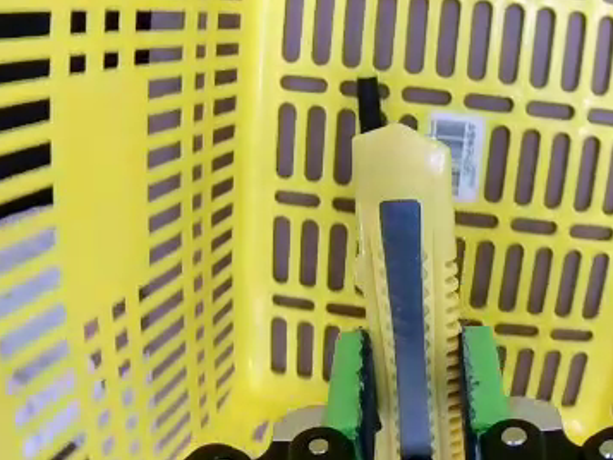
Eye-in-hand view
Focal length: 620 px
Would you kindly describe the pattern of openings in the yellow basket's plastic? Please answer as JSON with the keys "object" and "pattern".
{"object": "yellow basket", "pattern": "rows of elongated slots"}
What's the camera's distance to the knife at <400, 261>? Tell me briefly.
Estimated at 13.4cm.
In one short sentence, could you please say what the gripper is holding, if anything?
The gripper is holding a yellow utility knife with a dark strip along it.
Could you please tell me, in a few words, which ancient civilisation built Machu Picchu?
The Inca civilisation
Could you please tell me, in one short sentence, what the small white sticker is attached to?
The white sticker is on the yellow plastic basket.
